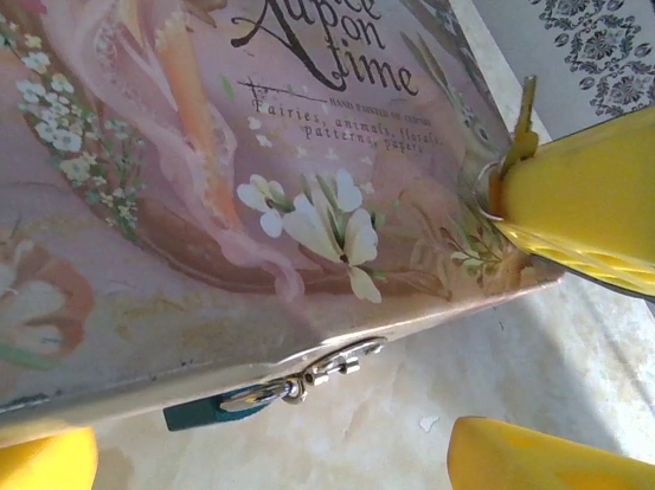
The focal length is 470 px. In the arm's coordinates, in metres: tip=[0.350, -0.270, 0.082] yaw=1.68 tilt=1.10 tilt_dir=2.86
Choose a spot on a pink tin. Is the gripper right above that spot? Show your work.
Pink tin: at (193, 159)
Going straight down, the gripper lands at: (142, 466)
Gap right in the image: about -0.034 m (measured in the arm's xy plane; from this camera angle, the point appears right of the landing spot)
Gap up in the image: about 0.039 m
Image right, in the arm's axes = (cos(yaw), sin(yaw)) = (cos(1.68), sin(1.68)) = (-0.109, 0.994)
Image up, in the arm's axes = (-sin(yaw), cos(yaw)) = (-0.994, -0.109)
Move = gap right * image right + gap up * image up = -0.034 * (-0.109, 0.994) + 0.039 * (-0.994, -0.109) = (-0.035, -0.038) m
Target = tip + move = (0.350, -0.270) + (-0.035, -0.038) = (0.315, -0.308) m
Length of the move = sqrt((-0.035)^2 + (-0.038)^2) = 0.052 m
Lined up (within 0.02 m)? 0.052 >= 0.02, so no
